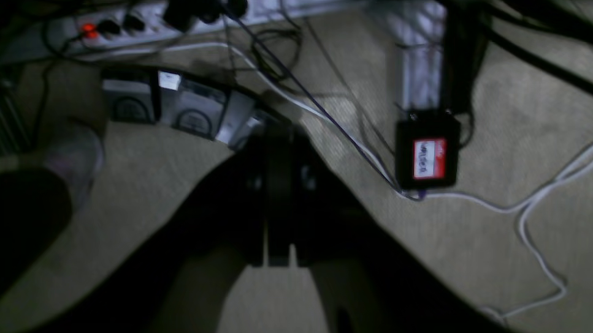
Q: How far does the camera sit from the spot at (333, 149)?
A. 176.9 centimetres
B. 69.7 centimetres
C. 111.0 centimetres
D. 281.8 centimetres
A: B
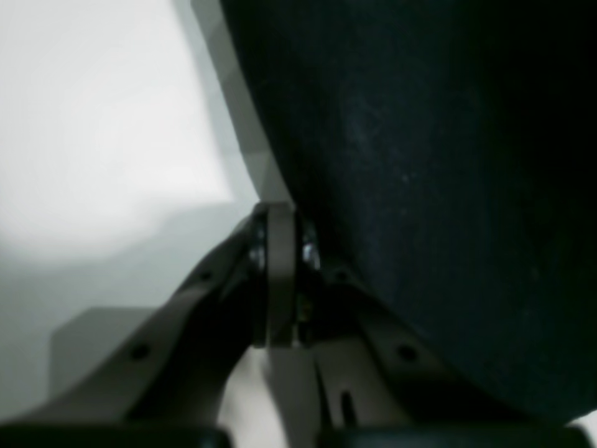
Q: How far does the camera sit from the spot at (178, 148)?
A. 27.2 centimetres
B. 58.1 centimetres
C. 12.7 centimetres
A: C
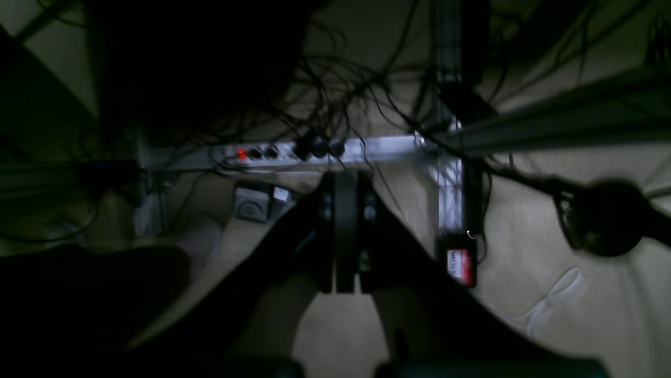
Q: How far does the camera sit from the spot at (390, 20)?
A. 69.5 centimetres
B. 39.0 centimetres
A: B
